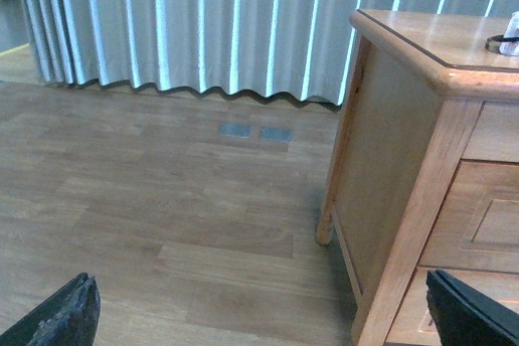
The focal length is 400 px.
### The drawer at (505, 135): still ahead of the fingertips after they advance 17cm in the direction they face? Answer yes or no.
yes

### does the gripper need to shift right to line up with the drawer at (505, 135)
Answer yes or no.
yes

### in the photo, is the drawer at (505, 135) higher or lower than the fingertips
higher

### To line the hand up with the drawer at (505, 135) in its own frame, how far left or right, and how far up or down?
right 28.5cm / down 7.1cm

